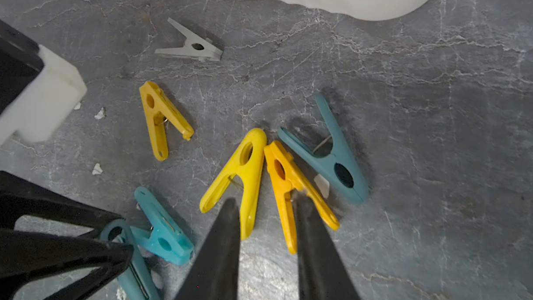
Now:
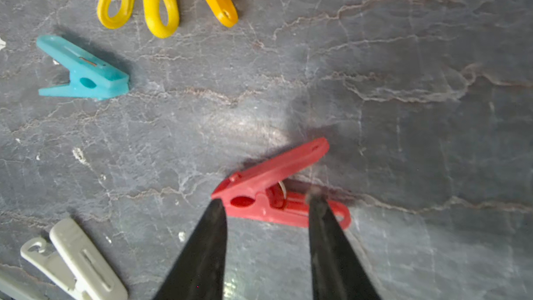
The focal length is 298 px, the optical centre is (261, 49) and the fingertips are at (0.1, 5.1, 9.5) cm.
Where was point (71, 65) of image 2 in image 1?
[156, 223]
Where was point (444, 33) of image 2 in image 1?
out of view
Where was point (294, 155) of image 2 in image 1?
out of view
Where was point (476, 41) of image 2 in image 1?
out of view
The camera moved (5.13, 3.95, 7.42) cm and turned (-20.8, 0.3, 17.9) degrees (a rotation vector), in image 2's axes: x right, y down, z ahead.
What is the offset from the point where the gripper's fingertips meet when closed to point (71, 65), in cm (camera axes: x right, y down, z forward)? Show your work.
In image 1: (156, 223)
Lens distortion: small
With the camera's turn undone = (156, 223) rotated by (20.8, -0.3, -17.9) degrees = (204, 120)
Shift in x = 204 - 71 = 133 px
Pixels from centre = 204 - 261 = -57 px
Depth = (focal length * move right - pixels from centre * move ahead) / shift = (298 * 5.13 - (-57) * 7.42) / 133 = (1528.74 - (-422.94)) / 133 = 1951.68 / 133 = 14.7 cm
Right of the camera = (x - centre x) * depth / focal length = (71 - 261) * 14.7 / 298 = -9.4 cm
Down from the camera = (y - centre y) * depth / focal length = (65 - 49) * 14.7 / 298 = 0.8 cm
Offset = (right, down, depth) - fingertips = (-9.4, 0.8, 14.7) - (0.1, 5.1, 9.5) = (-9.5, -4.3, 5.2) cm
Between the fingers? no
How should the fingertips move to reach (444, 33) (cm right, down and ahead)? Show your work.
In image 1: out of view, so can't triangulate
Estimated depth ~ 9.8 cm
Right of the camera = (x - centre x) * depth / focal length = (444 - 261) * 9.8 / 298 = 6.0 cm
Down from the camera = (y - centre y) * depth / focal length = (33 - 49) * 9.8 / 298 = -0.5 cm
Offset = (right, down, depth) - fingertips = (6.0, -0.5, 9.8) - (0.1, 5.1, 9.5) = (5.9, -5.6, 0.3) cm
Between the fingers? no
